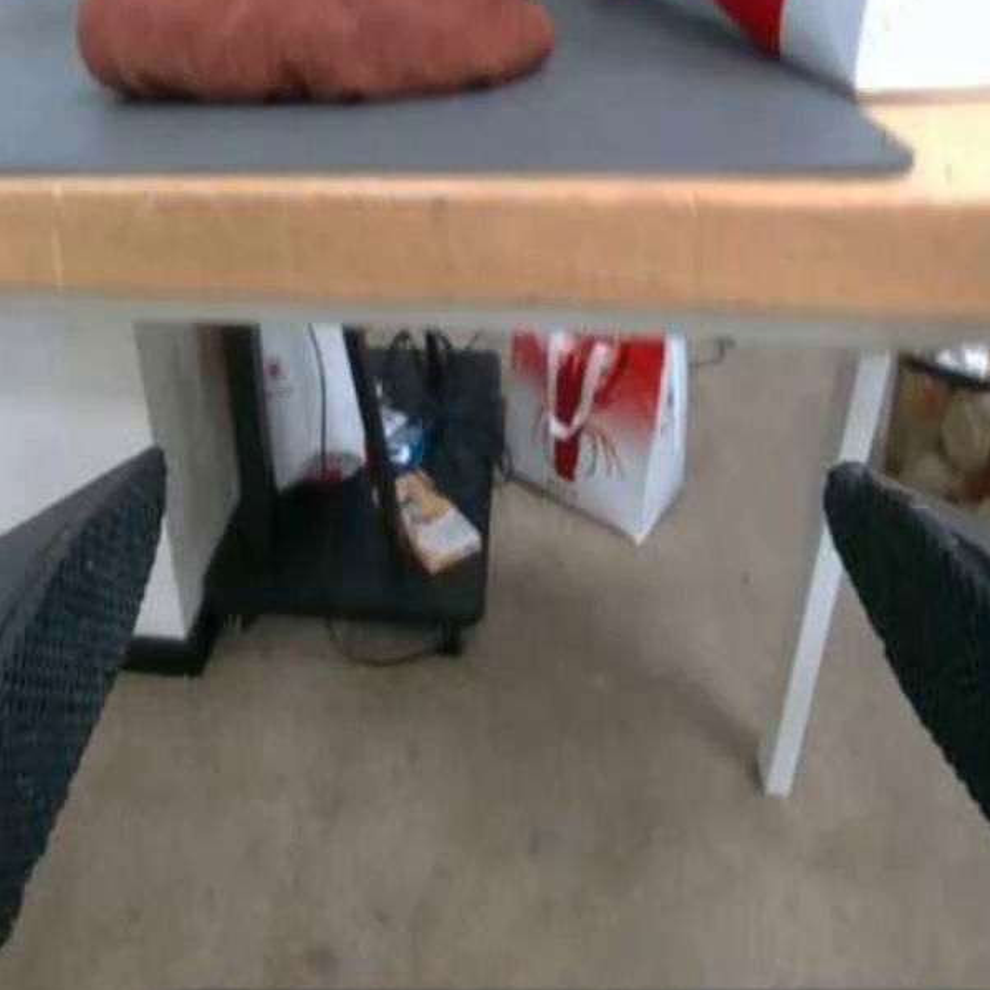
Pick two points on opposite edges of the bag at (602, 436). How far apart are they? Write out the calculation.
Actual span ≈ 30.1 cm
Edge pixels: (507, 433), (684, 440)
Span in the image = √((684 − 507)² + (440 − 433)²) = 177 px
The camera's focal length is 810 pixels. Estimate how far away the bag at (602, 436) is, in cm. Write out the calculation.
Depth = focal length × actual span ÷ span in the image = 810 × 30.1 ÷ 177 = 137.7 cm
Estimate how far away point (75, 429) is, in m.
1.06
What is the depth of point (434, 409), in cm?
147.1
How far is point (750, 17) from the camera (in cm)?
30.0
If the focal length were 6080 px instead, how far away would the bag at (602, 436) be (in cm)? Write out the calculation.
Depth = focal length × actual span ÷ span in the image = 6080 × 30.1 ÷ 177 = 1033.9 cm
